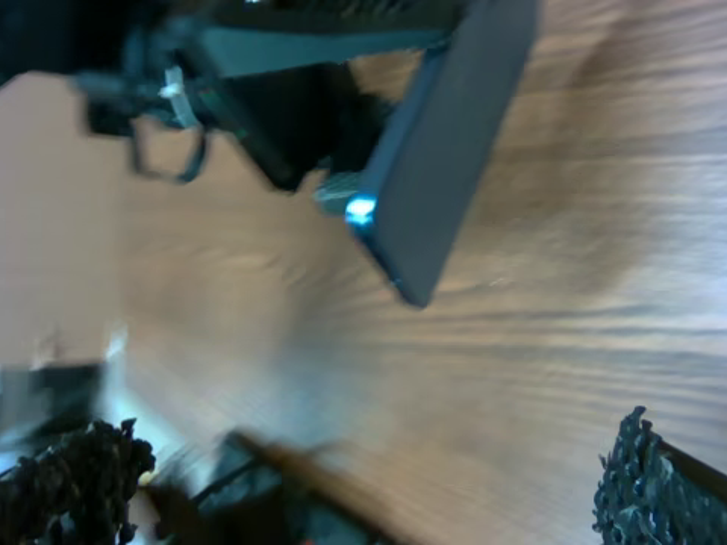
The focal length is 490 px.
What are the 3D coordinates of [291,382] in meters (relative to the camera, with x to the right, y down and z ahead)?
(-0.071, 0.109, 0.489)

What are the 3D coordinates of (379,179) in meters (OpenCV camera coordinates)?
(0.005, -0.026, 0.140)

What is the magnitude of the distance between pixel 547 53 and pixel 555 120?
0.144ft

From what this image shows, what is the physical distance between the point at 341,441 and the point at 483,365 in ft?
0.55

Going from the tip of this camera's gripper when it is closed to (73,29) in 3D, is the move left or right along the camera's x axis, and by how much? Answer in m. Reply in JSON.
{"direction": "left", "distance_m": 0.121}

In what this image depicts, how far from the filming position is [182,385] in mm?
668

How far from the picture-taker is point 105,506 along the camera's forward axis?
8.6 centimetres

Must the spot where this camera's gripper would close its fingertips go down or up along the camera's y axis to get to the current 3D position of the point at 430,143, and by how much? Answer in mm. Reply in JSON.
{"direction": "up", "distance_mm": 76}

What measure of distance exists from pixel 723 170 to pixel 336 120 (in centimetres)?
19.2

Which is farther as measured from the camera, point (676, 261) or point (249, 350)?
point (249, 350)

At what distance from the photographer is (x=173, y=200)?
2.323ft

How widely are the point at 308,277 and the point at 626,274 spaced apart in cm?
28.6

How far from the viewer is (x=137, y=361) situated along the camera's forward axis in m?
0.79

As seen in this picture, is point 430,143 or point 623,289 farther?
point 623,289

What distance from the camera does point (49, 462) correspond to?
7.6 cm

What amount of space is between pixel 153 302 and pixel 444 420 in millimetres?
549

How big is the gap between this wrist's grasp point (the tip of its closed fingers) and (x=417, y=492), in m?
0.31

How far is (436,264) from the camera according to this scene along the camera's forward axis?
19.5 centimetres

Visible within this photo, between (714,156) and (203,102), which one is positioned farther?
(714,156)

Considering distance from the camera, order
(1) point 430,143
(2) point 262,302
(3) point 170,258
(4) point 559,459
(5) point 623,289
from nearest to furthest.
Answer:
(1) point 430,143 → (5) point 623,289 → (4) point 559,459 → (2) point 262,302 → (3) point 170,258

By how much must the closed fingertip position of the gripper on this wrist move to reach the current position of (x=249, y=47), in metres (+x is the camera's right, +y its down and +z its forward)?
(-0.039, -0.107, 0.064)

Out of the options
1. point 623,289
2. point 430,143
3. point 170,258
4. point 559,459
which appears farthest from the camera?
point 170,258

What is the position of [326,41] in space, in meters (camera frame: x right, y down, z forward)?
(-0.011, -0.072, 0.153)

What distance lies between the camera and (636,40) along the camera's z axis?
10.48 inches

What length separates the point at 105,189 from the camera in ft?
2.79

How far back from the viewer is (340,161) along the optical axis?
0.24m

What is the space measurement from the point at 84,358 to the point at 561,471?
2.692 feet
